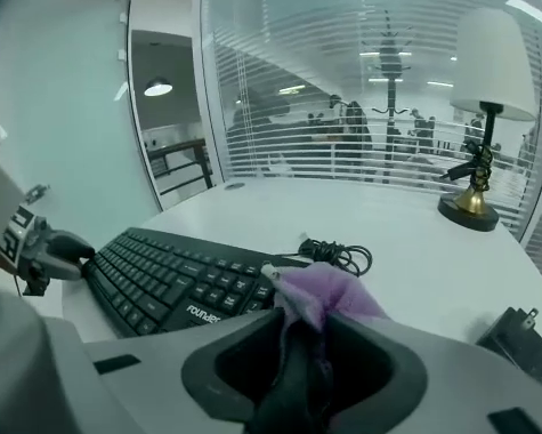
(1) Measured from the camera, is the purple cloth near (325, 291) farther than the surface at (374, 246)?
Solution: No.
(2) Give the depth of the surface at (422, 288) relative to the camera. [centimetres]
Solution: About 12.7 centimetres.
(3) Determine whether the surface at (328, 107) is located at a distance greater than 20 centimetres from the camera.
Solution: Yes.
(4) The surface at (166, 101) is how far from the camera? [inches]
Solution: About 120.2 inches.
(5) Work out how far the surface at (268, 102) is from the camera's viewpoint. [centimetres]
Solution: About 49.6 centimetres.
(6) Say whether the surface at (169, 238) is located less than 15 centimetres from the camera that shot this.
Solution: No.
